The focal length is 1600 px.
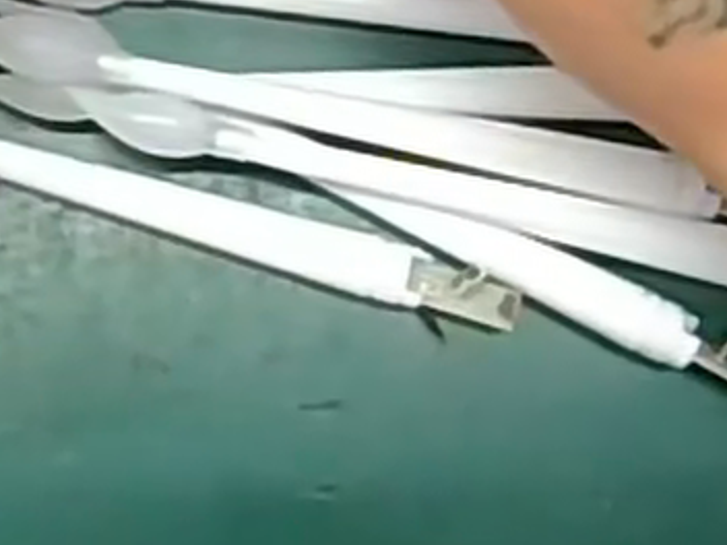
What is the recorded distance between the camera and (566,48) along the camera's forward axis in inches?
10.04

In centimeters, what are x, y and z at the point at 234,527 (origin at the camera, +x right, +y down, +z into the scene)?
(-2.5, 4.9, 30.4)

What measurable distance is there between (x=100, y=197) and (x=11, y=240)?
0.019 m

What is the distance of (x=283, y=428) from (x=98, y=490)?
0.122ft

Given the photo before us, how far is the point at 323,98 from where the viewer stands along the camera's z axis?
292 mm

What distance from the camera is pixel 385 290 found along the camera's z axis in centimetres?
30.0

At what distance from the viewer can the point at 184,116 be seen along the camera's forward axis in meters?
0.288

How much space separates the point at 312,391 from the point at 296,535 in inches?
1.10

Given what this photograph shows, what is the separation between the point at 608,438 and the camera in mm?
311

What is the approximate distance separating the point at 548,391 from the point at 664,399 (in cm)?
2.3

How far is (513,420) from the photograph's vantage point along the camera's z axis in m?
0.310

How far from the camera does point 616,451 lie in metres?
0.312

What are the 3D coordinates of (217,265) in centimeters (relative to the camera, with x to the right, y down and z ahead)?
(-2.8, -0.1, 30.5)

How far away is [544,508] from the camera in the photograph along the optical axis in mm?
311

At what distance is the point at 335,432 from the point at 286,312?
2.5cm

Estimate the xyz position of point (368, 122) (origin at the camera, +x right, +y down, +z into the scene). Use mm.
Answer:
(1, -27, 293)

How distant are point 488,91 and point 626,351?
58 millimetres

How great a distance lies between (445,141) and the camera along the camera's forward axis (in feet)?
0.969
